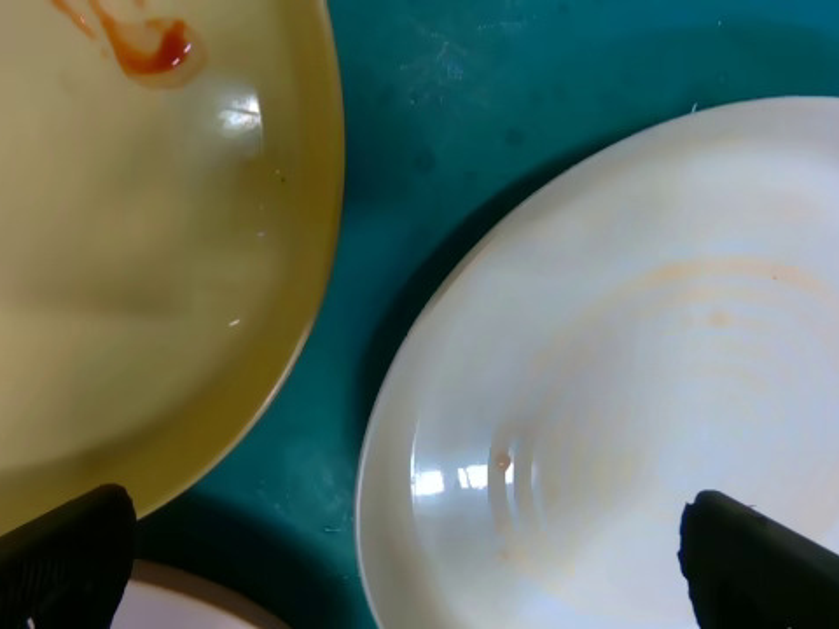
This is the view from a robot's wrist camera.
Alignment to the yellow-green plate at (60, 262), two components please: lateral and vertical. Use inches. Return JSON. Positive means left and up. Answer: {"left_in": 2.9, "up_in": 1.2}
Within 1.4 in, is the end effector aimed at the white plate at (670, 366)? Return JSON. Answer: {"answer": false}
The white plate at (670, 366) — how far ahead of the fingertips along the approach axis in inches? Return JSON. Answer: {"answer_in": 2.3}
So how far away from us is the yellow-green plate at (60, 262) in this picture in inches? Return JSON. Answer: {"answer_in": 4.8}
